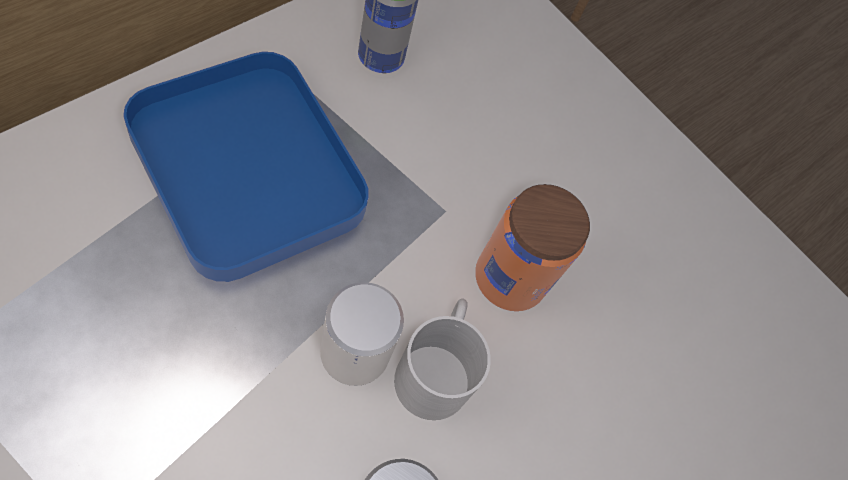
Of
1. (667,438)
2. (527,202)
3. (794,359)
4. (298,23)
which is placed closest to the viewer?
(527,202)

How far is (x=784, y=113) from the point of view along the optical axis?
2336mm

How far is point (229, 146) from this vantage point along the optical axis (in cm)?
88.2

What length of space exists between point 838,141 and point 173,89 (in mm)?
2140

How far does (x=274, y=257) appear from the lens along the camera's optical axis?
0.814 meters

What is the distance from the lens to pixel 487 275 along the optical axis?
2.691 feet

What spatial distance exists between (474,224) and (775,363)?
1.282 ft

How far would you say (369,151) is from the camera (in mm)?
916

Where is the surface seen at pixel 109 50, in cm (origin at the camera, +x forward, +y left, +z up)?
(124.5, 52.3, 31.5)

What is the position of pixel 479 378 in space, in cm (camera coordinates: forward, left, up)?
(74.3, -5.5, -13.7)

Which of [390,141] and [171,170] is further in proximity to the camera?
[390,141]

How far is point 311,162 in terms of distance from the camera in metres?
0.892

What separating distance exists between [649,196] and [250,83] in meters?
0.523

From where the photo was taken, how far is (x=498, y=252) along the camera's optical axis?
30.55 inches

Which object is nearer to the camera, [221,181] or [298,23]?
[221,181]

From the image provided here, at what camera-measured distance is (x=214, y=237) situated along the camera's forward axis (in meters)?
0.828

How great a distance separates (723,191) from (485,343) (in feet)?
1.473
